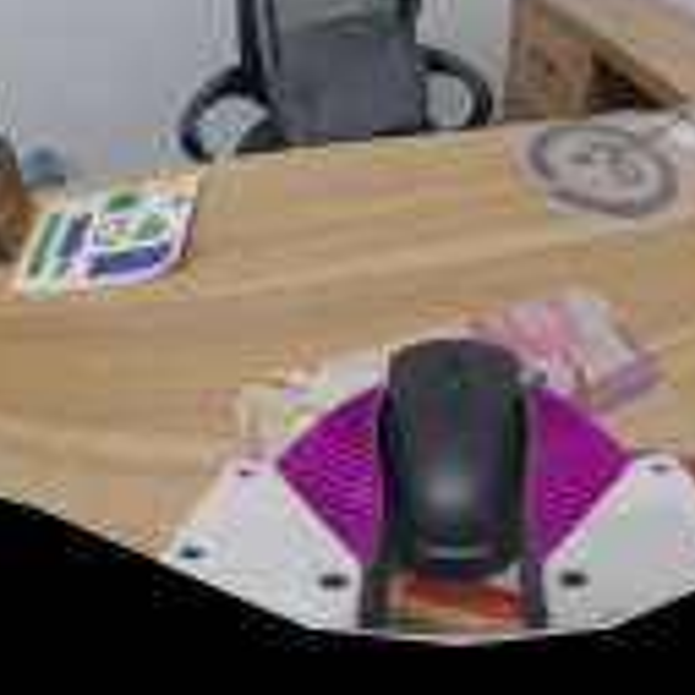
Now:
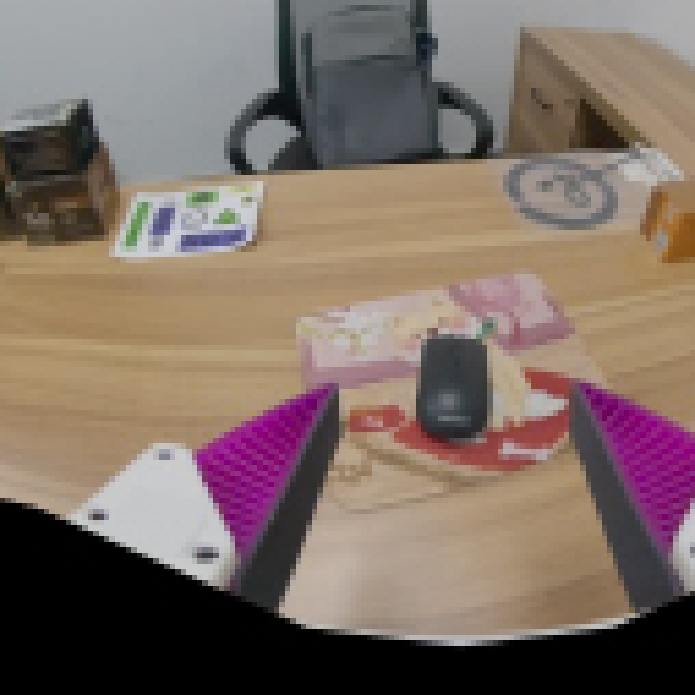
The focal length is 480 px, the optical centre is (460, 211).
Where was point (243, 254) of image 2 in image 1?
[167, 280]
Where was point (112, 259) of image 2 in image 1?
[14, 293]
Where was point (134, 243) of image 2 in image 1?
[38, 269]
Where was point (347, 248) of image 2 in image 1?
[311, 266]
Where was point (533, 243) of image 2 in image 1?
[582, 241]
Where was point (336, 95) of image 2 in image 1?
[305, 65]
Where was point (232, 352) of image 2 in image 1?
[148, 443]
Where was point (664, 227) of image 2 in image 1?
out of view
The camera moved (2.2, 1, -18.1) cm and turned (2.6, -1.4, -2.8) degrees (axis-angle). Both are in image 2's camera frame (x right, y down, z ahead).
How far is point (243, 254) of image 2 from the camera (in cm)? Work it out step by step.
Match in image 1: (167, 280)
Lens distortion: too large to triangulate
Depth ≈ 50.4 cm
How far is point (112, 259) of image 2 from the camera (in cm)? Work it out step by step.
Match in image 1: (14, 293)
Lens distortion: too large to triangulate
Depth ≈ 46.5 cm
